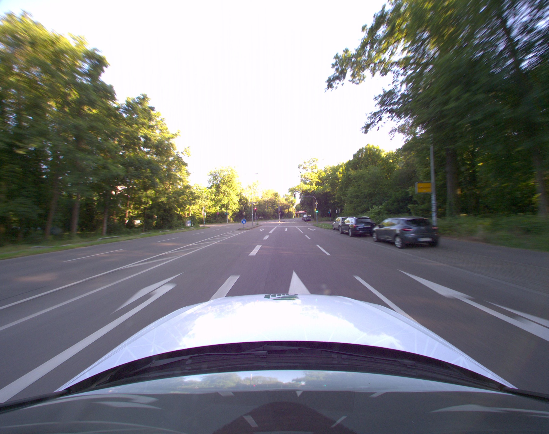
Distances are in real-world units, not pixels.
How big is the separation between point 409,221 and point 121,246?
50.2 feet

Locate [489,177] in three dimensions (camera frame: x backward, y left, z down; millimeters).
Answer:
(-11605, -11951, -2132)

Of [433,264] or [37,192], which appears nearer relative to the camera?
[433,264]

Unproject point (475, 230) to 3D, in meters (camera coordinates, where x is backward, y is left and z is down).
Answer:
(-11.07, -10.63, 0.76)

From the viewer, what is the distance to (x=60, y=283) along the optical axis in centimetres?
503

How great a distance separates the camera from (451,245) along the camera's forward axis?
943cm

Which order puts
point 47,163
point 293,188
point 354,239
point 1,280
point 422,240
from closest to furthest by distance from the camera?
point 1,280 < point 422,240 < point 354,239 < point 47,163 < point 293,188

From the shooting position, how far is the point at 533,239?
26.6 ft

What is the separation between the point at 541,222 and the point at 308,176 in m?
44.8

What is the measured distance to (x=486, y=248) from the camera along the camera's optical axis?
27.1ft

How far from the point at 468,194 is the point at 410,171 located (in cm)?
1600

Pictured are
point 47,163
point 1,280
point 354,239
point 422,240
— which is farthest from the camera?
point 47,163

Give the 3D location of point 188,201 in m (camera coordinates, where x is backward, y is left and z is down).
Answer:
(-31.19, 13.69, -2.08)

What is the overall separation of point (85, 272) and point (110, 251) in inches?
182

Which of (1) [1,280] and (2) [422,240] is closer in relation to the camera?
(1) [1,280]

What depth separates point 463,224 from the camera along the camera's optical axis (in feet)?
39.8

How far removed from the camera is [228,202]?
55.3 m

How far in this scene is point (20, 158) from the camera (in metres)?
14.1

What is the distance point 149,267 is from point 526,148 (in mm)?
16411

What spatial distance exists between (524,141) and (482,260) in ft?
20.3

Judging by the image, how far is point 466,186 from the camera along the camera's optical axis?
48.0 ft

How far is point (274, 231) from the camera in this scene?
865 inches

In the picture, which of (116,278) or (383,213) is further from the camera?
(383,213)
